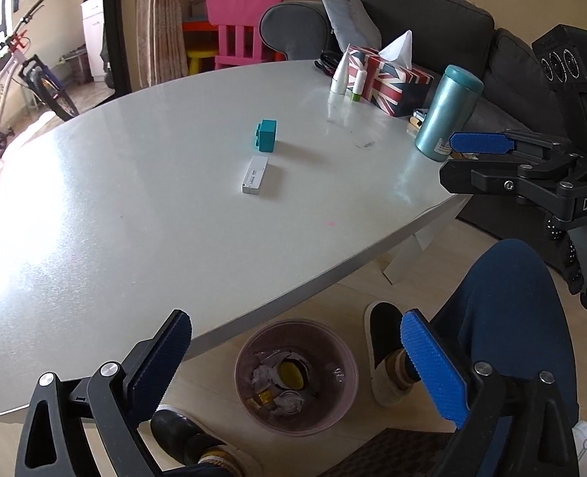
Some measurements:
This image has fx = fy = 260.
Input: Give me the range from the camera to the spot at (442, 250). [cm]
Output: 85.3 centimeters or so.
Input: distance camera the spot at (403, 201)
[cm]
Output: It's roughly 30.4 centimeters from the lens.
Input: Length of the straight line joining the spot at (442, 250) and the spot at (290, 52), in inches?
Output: ~33.9 inches
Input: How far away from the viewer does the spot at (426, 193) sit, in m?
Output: It's 0.320 meters away.
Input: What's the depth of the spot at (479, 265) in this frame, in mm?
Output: Depth: 274 millimeters.
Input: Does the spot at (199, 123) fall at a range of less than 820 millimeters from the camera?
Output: Yep.
